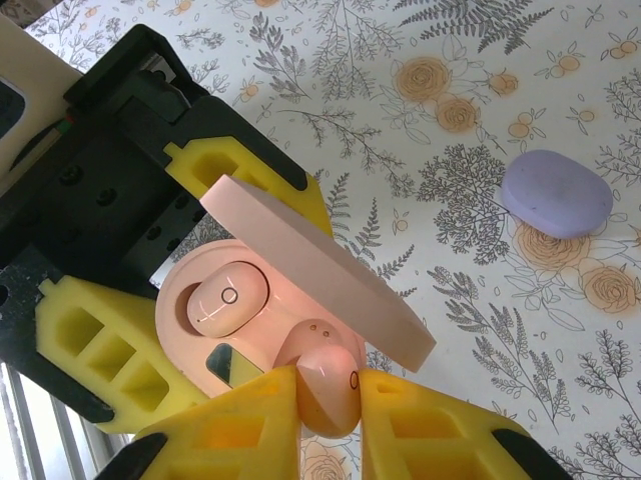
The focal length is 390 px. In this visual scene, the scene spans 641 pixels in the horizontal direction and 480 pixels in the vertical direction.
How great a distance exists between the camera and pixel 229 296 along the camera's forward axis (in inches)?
3.76

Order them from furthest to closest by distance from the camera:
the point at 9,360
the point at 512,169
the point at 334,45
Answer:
the point at 334,45
the point at 512,169
the point at 9,360

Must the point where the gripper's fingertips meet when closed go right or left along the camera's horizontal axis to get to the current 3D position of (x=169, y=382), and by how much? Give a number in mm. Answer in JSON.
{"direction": "left", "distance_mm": 41}

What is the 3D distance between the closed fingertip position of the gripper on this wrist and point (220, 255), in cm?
4.3

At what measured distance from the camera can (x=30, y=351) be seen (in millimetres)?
98

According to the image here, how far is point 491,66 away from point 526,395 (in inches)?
8.80

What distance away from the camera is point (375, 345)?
7.0cm

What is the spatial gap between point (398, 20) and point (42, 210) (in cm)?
30.0

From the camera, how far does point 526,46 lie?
0.918 feet

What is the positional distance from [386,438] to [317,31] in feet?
1.120

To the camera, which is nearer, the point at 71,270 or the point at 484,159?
the point at 71,270

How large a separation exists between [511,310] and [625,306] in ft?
0.198

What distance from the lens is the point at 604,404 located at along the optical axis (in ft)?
0.684

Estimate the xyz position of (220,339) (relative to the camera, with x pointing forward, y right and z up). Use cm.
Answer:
(10.0, -2.6, -2.5)

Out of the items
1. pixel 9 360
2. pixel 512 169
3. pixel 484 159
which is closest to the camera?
pixel 9 360

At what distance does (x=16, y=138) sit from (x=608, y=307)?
0.922 feet

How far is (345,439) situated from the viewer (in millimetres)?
234

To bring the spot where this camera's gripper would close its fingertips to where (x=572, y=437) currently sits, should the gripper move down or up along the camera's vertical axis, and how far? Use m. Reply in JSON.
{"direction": "down", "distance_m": 0.071}

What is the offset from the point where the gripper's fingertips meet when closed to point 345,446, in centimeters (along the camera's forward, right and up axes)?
(14.0, 1.2, -8.9)

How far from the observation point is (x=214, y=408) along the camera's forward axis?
72 millimetres

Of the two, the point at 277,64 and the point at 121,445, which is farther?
the point at 277,64

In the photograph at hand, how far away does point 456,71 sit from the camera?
0.945ft

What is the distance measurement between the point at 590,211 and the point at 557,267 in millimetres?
38

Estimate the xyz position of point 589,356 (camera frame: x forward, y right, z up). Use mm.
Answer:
(216, 149, -65)

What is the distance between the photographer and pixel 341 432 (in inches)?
3.42

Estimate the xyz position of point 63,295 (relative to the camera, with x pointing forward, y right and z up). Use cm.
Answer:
(10.0, -6.7, -1.4)
